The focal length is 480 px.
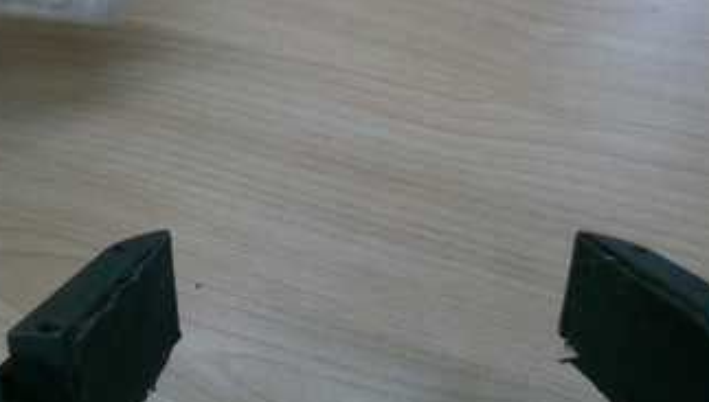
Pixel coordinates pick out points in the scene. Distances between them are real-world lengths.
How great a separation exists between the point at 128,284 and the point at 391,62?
0.154 meters

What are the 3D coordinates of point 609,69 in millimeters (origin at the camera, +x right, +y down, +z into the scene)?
(103, -53, 203)

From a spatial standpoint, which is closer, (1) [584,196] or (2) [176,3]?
(1) [584,196]

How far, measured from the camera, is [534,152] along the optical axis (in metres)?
0.173

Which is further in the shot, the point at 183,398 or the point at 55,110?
the point at 55,110

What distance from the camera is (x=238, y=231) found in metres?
0.148

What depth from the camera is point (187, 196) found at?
15.6cm

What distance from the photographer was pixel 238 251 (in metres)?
0.144

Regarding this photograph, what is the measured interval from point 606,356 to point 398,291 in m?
0.062

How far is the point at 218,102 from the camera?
0.183 meters

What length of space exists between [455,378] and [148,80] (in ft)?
0.521

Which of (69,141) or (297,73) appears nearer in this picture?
(69,141)

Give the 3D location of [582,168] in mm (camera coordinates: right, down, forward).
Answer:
(78, -11, 170)

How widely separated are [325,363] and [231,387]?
2.5cm

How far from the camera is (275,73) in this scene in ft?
0.636

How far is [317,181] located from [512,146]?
71mm

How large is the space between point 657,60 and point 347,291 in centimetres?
16.8

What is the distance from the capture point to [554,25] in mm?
221

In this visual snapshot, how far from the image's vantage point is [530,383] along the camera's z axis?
124 mm

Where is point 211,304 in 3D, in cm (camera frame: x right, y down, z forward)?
(-4.1, 3.0, 13.3)

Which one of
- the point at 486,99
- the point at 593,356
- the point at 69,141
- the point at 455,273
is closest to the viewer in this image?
the point at 593,356

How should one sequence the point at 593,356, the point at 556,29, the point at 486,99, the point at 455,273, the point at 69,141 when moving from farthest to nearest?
the point at 556,29, the point at 486,99, the point at 69,141, the point at 455,273, the point at 593,356

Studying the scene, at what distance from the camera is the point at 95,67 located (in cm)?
19.3
